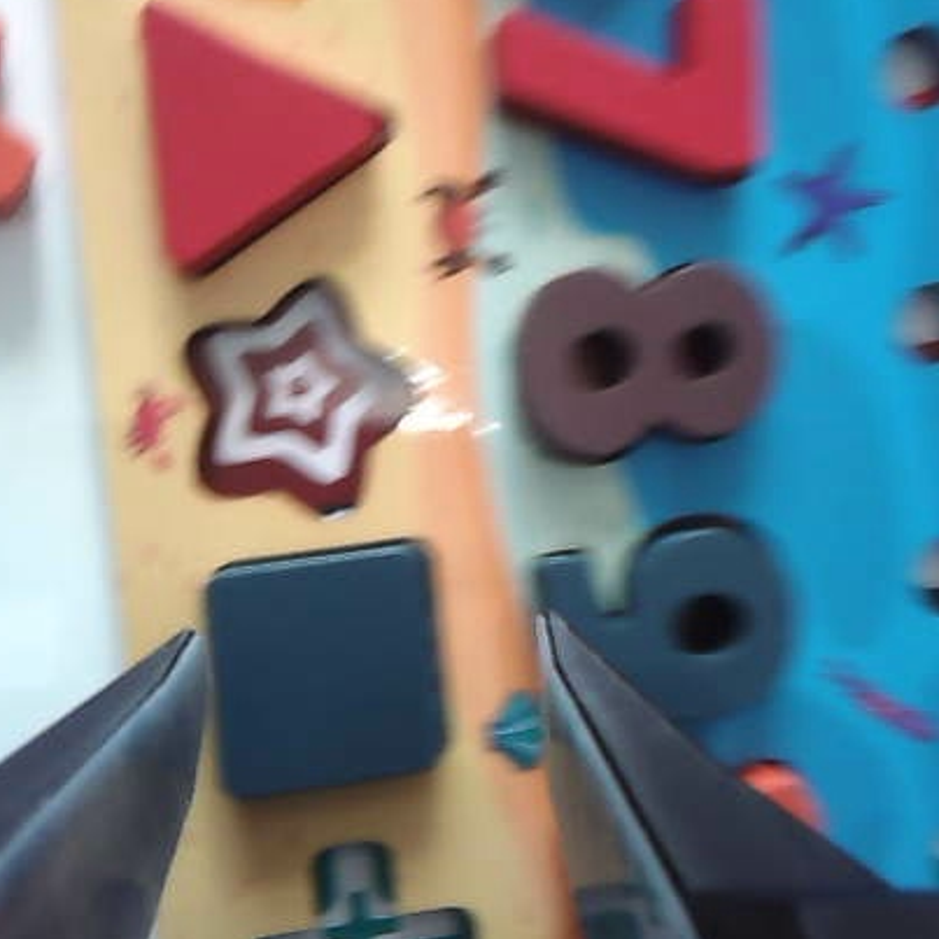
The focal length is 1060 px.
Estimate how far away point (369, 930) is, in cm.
16.0
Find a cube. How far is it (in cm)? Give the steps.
Position in the image: (327, 665)
Endpoints: (310, 553), (342, 786)
Apparent size = √((342 − 310)² + (786 − 553)²) = 235 px
Physical size ≈ 3.2 cm
Distance = focal length × physical size / apparent size = 1060 × 3.2 / 235 = 14.4 cm
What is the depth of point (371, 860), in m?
0.161
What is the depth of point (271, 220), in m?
0.153
